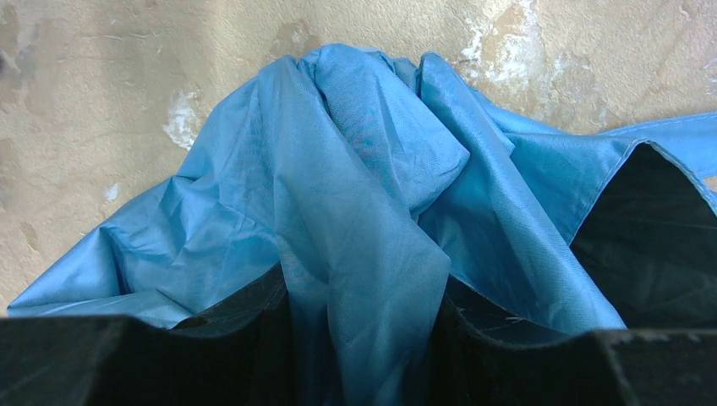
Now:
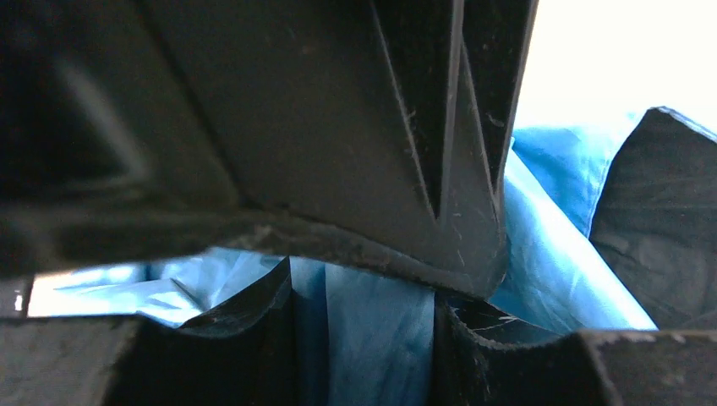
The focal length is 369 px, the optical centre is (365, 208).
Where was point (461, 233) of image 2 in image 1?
moved
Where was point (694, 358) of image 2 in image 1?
on the gripper
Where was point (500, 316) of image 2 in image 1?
on the gripper
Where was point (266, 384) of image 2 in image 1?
on the gripper
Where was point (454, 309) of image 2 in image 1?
on the gripper
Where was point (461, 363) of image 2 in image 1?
on the gripper
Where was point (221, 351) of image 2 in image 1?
on the gripper
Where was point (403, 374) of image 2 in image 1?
moved
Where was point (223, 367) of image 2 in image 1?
on the gripper
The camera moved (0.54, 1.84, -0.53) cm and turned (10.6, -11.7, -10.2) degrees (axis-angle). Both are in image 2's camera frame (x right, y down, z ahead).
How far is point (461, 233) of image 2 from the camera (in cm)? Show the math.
Match in image 1: it moved, so can't triangulate
Estimated depth ~ 7.9 cm
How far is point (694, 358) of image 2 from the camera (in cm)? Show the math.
Match in image 1: it moves with the camera, so can't triangulate
Estimated depth ~ 3.3 cm
